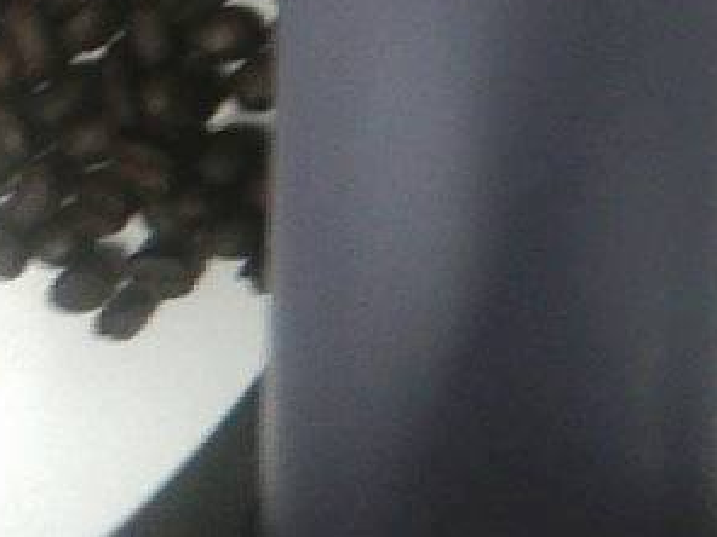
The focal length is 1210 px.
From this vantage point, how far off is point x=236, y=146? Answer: 16.2 centimetres from the camera.
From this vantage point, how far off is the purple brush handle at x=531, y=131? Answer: 7.6 centimetres from the camera.
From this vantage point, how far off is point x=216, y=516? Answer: 9.4 centimetres from the camera.
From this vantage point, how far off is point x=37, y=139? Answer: 16.2 centimetres from the camera.
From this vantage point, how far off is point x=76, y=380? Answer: 17.8 centimetres from the camera.
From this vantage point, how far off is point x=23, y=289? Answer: 17.3 centimetres from the camera.
